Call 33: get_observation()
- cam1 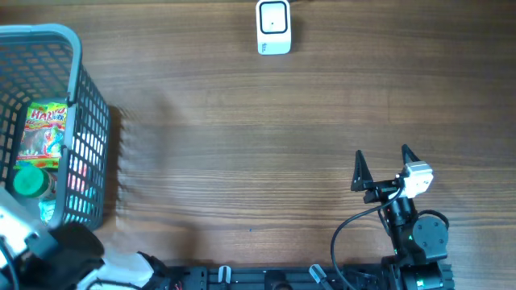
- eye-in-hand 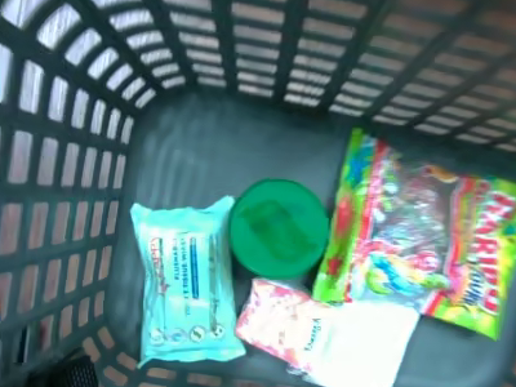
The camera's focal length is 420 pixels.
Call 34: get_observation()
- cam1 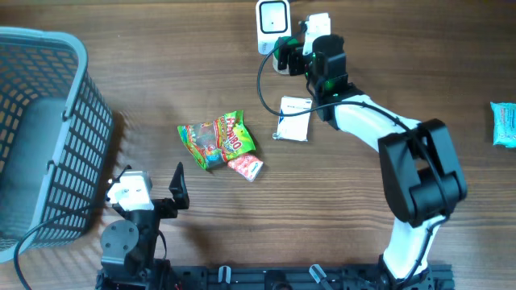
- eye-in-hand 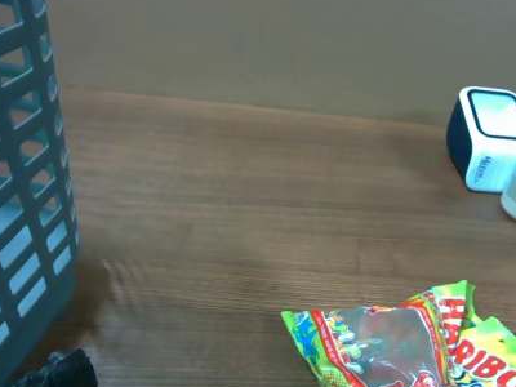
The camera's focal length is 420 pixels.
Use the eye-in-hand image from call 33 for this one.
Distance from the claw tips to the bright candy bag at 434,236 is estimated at 0.257 meters.
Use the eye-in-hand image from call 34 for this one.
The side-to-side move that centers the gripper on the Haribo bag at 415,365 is 0.066 meters to the right.
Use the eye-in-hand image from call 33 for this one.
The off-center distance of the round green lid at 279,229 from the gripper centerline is 0.022 meters to the left.
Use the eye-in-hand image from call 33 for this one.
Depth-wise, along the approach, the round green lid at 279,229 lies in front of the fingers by 0.177 meters.
